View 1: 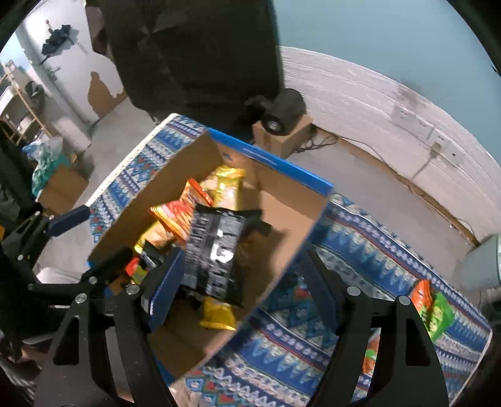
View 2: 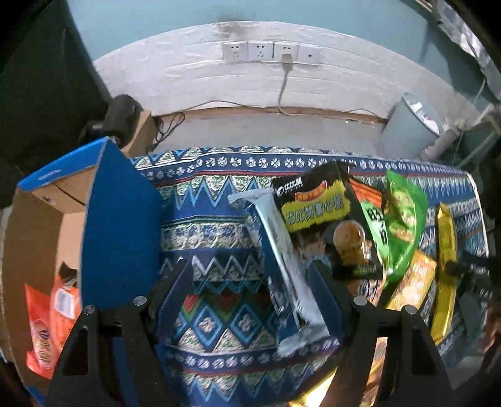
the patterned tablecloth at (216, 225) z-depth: 183 mm
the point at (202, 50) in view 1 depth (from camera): 429 mm
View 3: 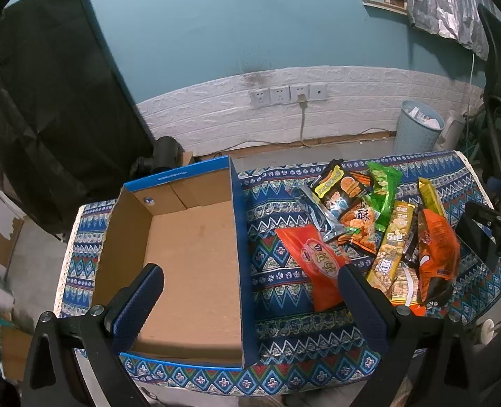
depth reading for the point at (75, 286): 361 mm
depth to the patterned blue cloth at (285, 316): 267 mm
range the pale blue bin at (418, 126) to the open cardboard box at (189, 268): 964 mm
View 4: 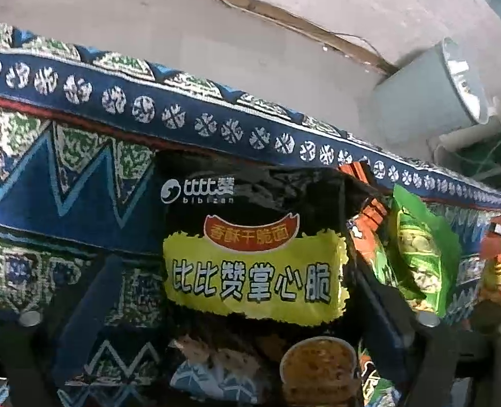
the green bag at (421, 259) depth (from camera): 147 mm
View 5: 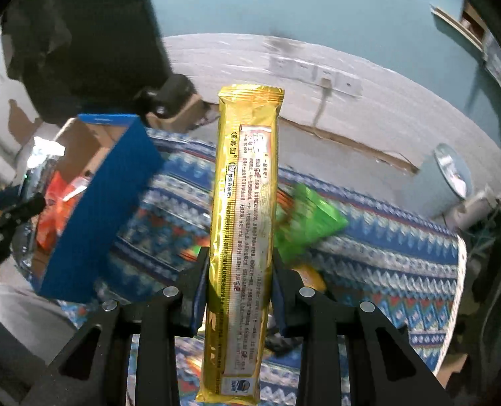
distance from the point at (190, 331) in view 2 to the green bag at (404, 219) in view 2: 233 mm
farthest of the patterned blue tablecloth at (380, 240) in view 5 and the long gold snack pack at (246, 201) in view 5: the patterned blue tablecloth
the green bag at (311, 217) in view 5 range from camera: 237 mm
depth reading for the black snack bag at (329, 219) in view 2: 141 mm
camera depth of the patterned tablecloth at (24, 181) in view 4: 98 mm
